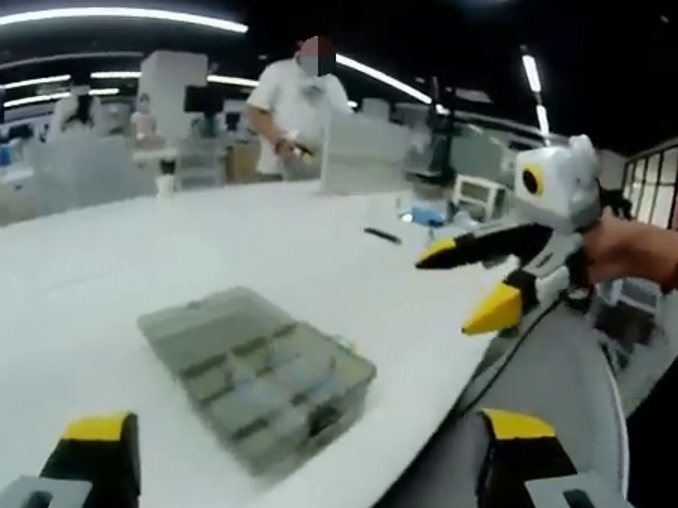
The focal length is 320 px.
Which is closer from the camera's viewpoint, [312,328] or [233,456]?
[233,456]

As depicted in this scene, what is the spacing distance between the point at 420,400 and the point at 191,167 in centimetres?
321.2

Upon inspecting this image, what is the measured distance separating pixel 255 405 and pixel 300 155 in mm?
1493

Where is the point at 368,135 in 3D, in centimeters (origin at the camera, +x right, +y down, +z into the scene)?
(14.6, -55.9, 143.4)

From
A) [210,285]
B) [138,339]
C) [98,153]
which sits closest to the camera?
[138,339]

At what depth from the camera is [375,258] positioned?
0.736 metres

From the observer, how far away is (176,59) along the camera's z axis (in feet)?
12.292

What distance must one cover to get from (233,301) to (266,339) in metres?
0.112

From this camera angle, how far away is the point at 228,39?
4.022 metres

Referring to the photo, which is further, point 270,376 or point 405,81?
point 405,81

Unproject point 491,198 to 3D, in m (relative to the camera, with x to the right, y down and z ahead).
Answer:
(0.649, -0.242, 1.235)

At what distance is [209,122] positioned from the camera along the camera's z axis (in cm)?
361.4

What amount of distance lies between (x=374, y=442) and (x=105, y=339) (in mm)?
357

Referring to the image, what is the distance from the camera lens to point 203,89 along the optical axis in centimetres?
335.0

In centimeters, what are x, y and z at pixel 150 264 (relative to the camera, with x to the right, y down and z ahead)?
(-36.6, 1.5, 54.6)

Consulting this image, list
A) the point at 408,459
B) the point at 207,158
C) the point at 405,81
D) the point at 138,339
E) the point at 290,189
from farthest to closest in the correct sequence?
the point at 405,81, the point at 207,158, the point at 290,189, the point at 138,339, the point at 408,459

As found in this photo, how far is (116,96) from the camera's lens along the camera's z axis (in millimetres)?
3565

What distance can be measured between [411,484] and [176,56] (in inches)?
212.24

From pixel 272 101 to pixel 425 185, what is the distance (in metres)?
1.053

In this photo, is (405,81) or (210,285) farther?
(405,81)

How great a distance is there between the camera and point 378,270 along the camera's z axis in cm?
67.2

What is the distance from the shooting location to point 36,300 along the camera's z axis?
35.3 cm

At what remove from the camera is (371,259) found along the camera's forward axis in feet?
2.377
